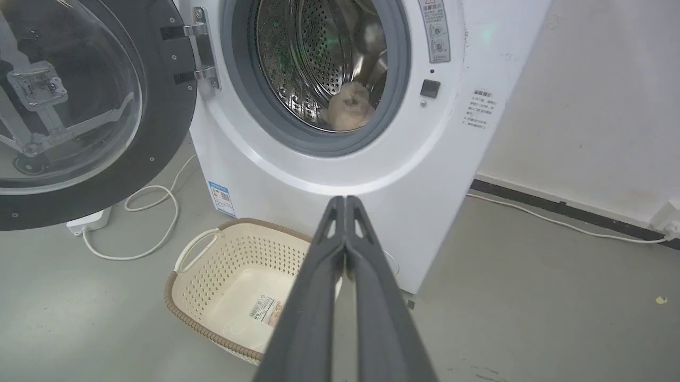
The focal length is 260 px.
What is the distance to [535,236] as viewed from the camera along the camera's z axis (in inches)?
31.81

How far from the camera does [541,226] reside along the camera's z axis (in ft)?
2.763

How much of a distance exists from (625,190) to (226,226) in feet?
3.779

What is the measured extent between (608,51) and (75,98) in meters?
1.084

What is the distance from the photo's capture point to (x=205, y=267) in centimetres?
55.2

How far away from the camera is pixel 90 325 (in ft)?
1.764

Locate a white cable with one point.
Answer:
(177, 211)

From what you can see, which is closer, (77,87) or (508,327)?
(77,87)

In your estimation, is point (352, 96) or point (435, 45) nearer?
point (435, 45)

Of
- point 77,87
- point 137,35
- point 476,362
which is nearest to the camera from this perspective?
point 77,87

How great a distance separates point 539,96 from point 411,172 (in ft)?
1.986

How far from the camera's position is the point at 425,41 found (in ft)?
1.081

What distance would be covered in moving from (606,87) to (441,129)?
2.160 feet

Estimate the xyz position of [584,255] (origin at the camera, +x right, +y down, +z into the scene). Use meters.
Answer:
(0.746, 0.200, 0.753)

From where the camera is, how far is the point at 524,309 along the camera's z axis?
621mm

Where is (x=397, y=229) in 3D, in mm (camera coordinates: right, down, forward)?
(116, 80, 510)

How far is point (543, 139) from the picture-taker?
0.784 m

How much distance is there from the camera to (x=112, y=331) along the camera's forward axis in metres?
0.533
